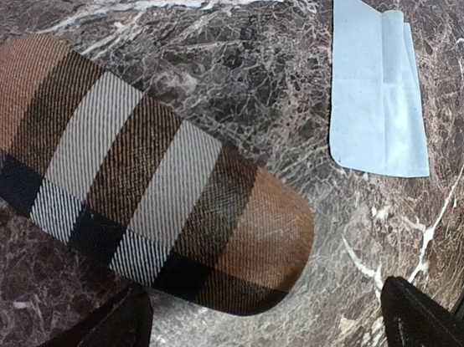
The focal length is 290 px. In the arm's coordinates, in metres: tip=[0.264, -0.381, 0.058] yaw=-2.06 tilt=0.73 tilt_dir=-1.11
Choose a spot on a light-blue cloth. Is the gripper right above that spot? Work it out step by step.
Light-blue cloth: at (377, 129)
Spot straight below the gripper: (255, 291)
Gap right in the image ~ 0.106 m
Gap up in the image ~ 0.079 m
Image right, in the arm's axes = (cos(yaw), sin(yaw)) = (cos(-2.06), sin(-2.06)) = (-0.470, -0.883)
Image up, in the arm's axes = (-sin(yaw), cos(yaw)) = (0.883, -0.470)
Move = gap right * image right + gap up * image up = 0.106 * (-0.470, -0.883) + 0.079 * (0.883, -0.470) = (0.020, -0.131) m
New position = tip + move = (0.264, -0.381) + (0.020, -0.131) = (0.284, -0.512) m
Length of the move = sqrt(0.020**2 + (-0.131)**2) = 0.133 m
Lined up (within 0.02 m)? 0.133 >= 0.02, so no
